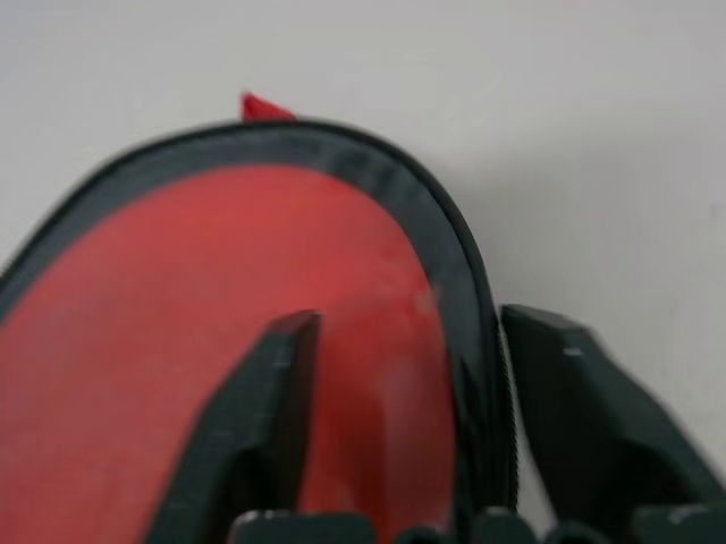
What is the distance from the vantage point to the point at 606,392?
0.068 meters

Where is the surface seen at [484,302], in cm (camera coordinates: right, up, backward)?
(3.0, -0.7, -10.5)

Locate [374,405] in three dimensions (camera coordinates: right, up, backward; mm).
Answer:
(4, -30, -101)

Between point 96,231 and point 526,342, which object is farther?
point 96,231

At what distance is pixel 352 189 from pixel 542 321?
7.1cm

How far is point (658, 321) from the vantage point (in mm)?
116

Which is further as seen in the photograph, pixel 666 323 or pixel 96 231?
pixel 96 231

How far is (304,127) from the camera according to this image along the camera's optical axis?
153mm

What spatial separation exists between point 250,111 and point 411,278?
12.0 centimetres

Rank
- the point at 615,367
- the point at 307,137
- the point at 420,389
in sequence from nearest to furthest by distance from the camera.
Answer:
the point at 615,367 < the point at 420,389 < the point at 307,137

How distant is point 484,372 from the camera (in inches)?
3.85

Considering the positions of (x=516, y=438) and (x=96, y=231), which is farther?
(x=96, y=231)

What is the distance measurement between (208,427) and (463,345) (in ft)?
0.194

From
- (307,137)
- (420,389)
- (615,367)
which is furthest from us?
(307,137)

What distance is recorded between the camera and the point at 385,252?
4.75 inches

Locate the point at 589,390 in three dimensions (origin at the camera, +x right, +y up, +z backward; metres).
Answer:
(0.036, -0.018, -0.069)

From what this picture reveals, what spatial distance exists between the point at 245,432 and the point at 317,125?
0.115 metres

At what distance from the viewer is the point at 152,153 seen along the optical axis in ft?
0.555

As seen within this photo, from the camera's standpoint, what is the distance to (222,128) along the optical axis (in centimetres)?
16.4

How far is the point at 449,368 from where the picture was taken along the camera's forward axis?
0.100 metres

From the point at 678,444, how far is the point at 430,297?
57mm

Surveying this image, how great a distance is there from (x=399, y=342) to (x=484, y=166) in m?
0.077

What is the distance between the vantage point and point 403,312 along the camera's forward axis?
0.110 metres
